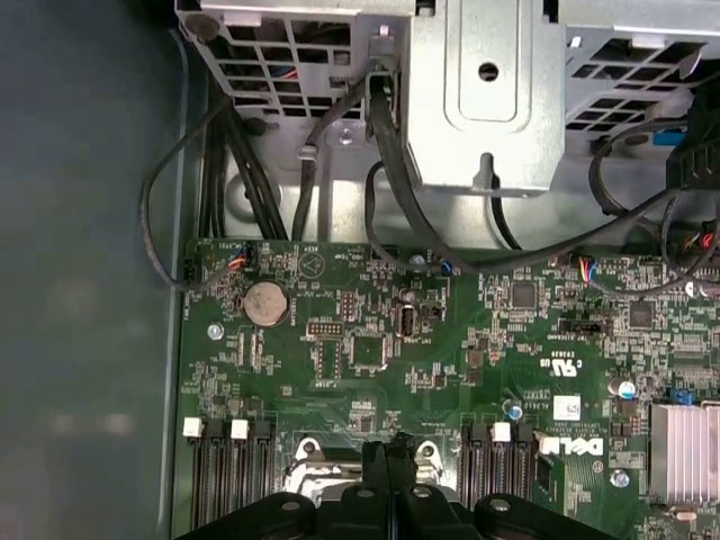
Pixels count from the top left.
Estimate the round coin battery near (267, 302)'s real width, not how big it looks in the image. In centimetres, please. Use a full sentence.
From the image, the width of the round coin battery near (267, 302) is estimated at 2.2cm.
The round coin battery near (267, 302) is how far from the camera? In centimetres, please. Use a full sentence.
Looking through the camera, the round coin battery near (267, 302) is about 20.6cm away.
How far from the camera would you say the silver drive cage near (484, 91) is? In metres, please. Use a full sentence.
The z-distance from the camera to the silver drive cage near (484, 91) is 0.134m.
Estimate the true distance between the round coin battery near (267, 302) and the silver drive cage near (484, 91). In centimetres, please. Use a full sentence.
The real-world distance between the round coin battery near (267, 302) and the silver drive cage near (484, 91) is approximately 12.7cm.
